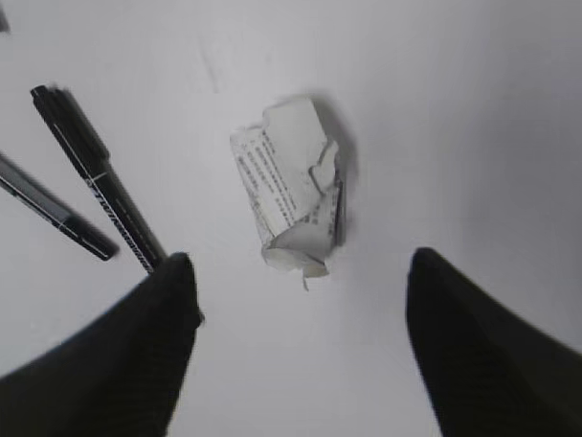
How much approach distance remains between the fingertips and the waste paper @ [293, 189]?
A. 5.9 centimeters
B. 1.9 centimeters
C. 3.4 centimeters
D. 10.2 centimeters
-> D. 10.2 centimeters
